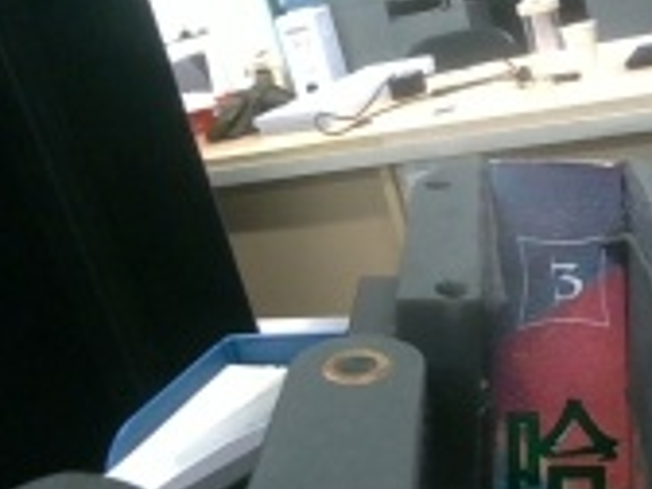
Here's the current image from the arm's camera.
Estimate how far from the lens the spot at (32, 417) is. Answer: Roughly 1.61 meters.
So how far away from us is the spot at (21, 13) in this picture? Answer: Roughly 1.47 meters.
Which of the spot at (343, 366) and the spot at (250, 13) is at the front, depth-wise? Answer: The spot at (343, 366).
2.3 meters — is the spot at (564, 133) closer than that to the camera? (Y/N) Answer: Y.
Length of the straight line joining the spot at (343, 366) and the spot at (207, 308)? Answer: Roughly 1.57 meters.
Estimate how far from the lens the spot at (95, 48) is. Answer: Roughly 1.48 meters.
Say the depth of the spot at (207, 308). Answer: Roughly 1.63 meters.
